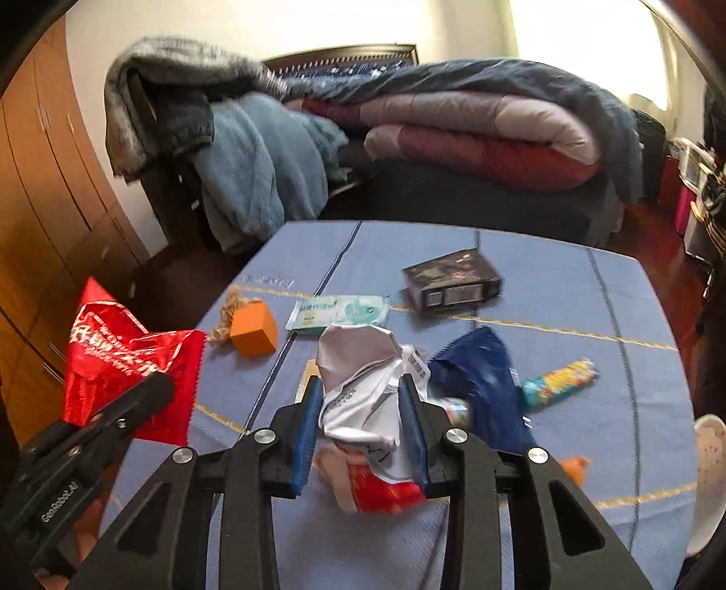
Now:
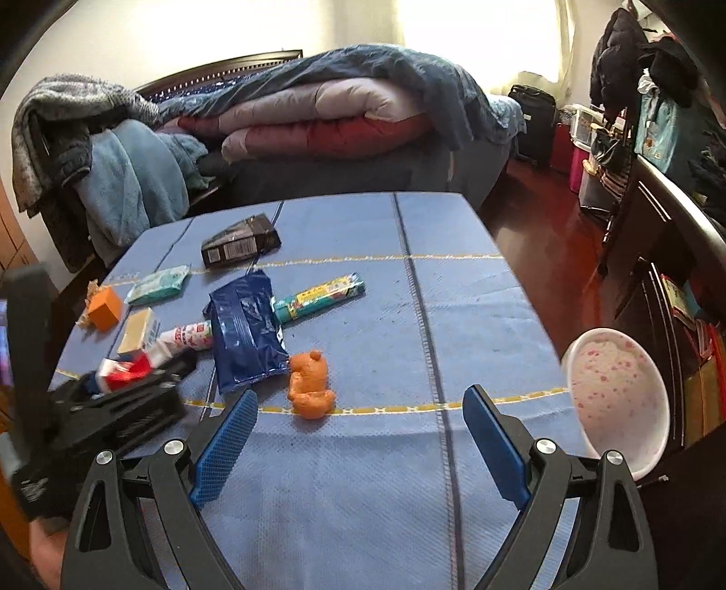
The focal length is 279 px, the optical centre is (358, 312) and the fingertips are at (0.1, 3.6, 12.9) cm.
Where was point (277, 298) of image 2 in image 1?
[522, 377]
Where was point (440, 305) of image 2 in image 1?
[645, 401]
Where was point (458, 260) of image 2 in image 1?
[652, 349]
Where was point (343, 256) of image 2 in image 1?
[569, 328]
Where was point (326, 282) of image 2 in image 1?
[567, 365]
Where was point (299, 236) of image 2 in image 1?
[510, 285]
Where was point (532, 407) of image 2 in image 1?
[679, 499]
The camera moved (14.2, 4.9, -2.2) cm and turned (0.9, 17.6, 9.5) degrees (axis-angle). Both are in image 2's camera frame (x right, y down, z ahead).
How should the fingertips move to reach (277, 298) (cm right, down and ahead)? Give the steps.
Same point in image 1: (522, 377)
Lens distortion: too large to triangulate
Depth by eye ≈ 24.6 cm
Right of the camera ≈ -7.4 cm
Down from the camera ≈ -1.2 cm
From the fingertips = (right, down, depth) - fingertips = (-7.4, -1.2, 24.6) - (0.1, 3.6, 12.9) = (-7.5, -4.8, 11.7) cm
Would closing now pinch that exact spot? no
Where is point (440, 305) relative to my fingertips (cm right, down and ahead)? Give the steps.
Same point in image 1: (645, 401)
Lens distortion: too large to triangulate
Depth by eye ≈ 22.8 cm
Right of the camera ≈ 6.9 cm
Down from the camera ≈ -0.6 cm
From the fingertips = (right, down, depth) - fingertips = (6.9, -0.6, 22.8) - (0.1, 3.6, 12.9) = (6.8, -4.2, 9.9) cm
Would closing now pinch that exact spot? no
